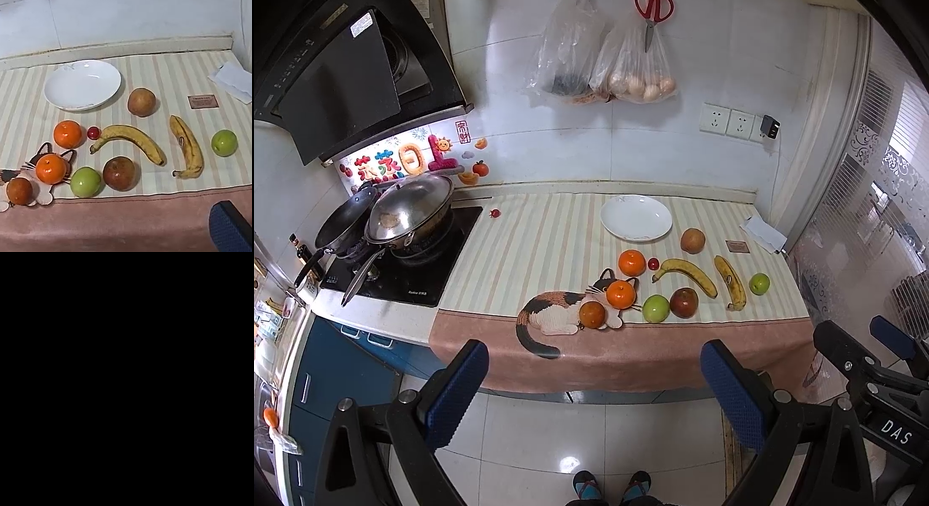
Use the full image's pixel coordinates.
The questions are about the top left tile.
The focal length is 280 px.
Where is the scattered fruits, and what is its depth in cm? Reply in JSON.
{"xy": [123, 173], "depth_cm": 51.5}
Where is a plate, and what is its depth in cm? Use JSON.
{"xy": [82, 85], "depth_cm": 76.1}
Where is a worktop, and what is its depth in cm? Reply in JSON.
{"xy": [96, 223], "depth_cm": 49.5}
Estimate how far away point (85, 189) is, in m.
0.516
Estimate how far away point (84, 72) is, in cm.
79.6
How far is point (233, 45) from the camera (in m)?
0.789
